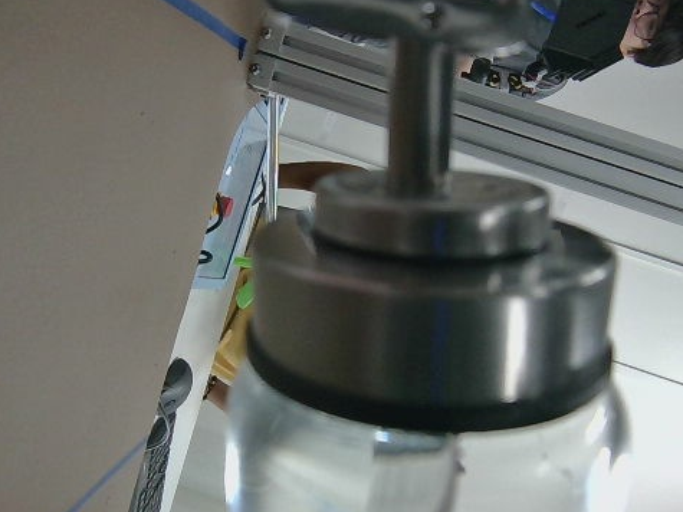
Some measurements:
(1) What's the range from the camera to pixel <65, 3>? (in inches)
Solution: 12.0 inches
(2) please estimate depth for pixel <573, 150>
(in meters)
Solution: 0.575 meters
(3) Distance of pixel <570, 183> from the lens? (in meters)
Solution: 0.579 meters
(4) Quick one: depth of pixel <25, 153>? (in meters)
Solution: 0.312 meters
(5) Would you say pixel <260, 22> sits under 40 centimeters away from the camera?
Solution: nope
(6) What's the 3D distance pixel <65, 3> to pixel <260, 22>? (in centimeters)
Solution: 30.4 centimeters
